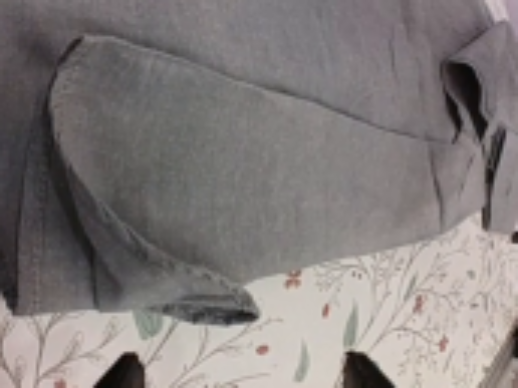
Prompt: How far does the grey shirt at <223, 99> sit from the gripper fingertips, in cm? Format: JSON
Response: {"estimate_cm": 12}

